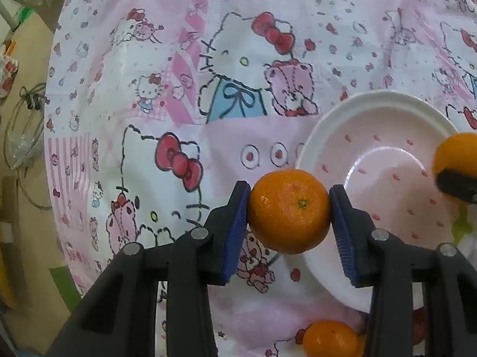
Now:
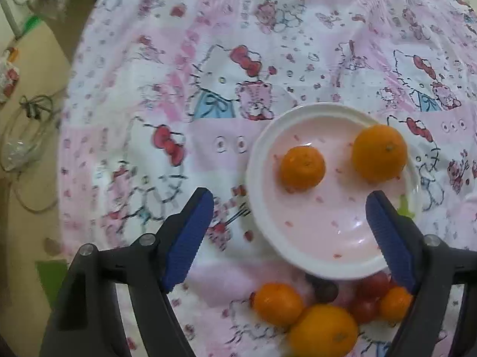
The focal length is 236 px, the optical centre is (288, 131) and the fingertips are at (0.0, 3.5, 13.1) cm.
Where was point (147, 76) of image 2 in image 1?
[142, 63]
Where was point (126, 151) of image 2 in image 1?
[123, 174]
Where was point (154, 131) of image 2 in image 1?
[156, 145]
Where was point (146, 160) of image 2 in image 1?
[151, 188]
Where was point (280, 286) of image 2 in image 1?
[330, 323]
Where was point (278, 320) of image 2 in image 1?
out of view
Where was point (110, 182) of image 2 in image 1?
[110, 214]
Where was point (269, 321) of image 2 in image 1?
out of view
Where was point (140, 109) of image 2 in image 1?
[135, 113]
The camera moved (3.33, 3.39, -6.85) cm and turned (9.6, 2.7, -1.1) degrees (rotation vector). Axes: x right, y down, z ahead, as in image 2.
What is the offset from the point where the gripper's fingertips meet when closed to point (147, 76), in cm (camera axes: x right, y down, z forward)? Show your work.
In image 1: (142, 63)
Lens distortion: significant, but it mostly cancels in the depth
Without the rotation = (142, 63) rotated by (-9.6, -2.7, 1.1) degrees = (133, 100)
Parallax in y = 100 - 76 = 24 px
Pixels from centre = 100 - 131 = -31 px
Depth = (focal length * move down - pixels from centre * move ahead) / parallax = (236 * 3.39 - (-31) * (-6.85)) / 24 = (800.04 - 212.35) / 24 = 587.69 / 24 = 24.5 cm
Right of the camera ≈ -17.2 cm
Down from the camera ≈ -6.7 cm
From the fingertips = (right, down, depth) - fingertips = (-17.2, -6.7, 24.5) - (0.0, 3.5, 13.1) = (-17.2, -10.2, 11.4) cm
Would the fingertips close on that exact spot? no
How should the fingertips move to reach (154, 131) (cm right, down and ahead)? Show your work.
In image 1: (156, 145)
Lens distortion: significant, but it mostly cancels in the depth
Without the rotation = (156, 145) rotated by (-9.6, -2.7, 1.1) degrees = (137, 184)
Parallax in y = 184 - 131 = 53 px
Pixels from centre = 184 - 131 = 53 px
Depth = (focal length * move down - pixels from centre * move ahead) / parallax = (236 * 3.39 - 53 * (-6.85)) / 53 = (800.04 - (-363.05)) / 53 = 1163.09 / 53 = 21.9 cm
Right of the camera ≈ -14.2 cm
Down from the camera ≈ 0.1 cm
From the fingertips = (right, down, depth) - fingertips = (-14.2, 0.1, 21.9) - (0.0, 3.5, 13.1) = (-14.2, -3.4, 8.8) cm
Would the fingertips close on that exact spot? no
